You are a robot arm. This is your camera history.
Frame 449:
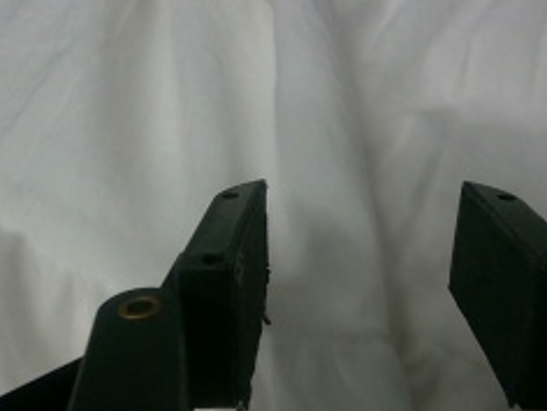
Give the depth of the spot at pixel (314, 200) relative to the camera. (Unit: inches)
6.0 inches from the camera.
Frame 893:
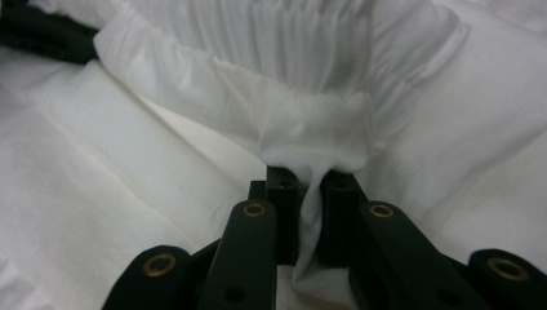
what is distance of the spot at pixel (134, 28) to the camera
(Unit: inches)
Roughly 5.6 inches from the viewpoint.
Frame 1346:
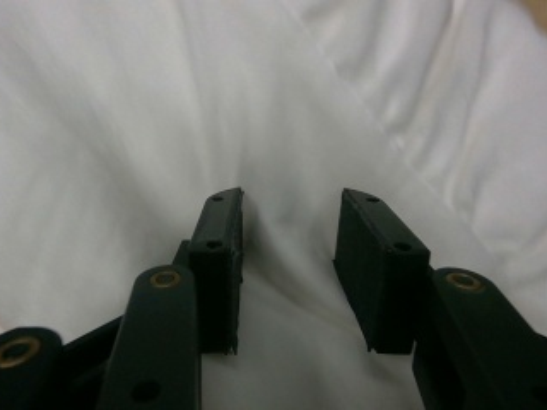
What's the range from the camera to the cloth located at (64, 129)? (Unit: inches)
Estimated at 4.9 inches.
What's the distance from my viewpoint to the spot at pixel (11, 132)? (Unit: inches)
Roughly 4.8 inches from the viewpoint.
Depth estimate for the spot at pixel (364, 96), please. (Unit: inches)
It's 5.4 inches away.
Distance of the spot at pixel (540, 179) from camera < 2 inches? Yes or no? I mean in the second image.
no
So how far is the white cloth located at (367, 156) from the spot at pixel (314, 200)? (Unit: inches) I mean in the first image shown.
Straight line: 1.1 inches.
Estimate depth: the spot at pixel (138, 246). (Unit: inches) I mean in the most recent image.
The depth is 4.3 inches.
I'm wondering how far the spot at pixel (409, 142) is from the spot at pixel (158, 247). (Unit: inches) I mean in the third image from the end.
Estimated: 3.5 inches.
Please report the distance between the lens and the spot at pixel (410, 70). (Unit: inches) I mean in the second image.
Maybe 5.2 inches.
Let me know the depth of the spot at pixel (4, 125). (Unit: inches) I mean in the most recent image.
About 4.8 inches from the camera.
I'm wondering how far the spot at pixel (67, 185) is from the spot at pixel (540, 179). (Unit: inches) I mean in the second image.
Close to 7.6 inches.
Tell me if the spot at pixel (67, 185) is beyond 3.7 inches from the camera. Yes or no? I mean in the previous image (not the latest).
yes
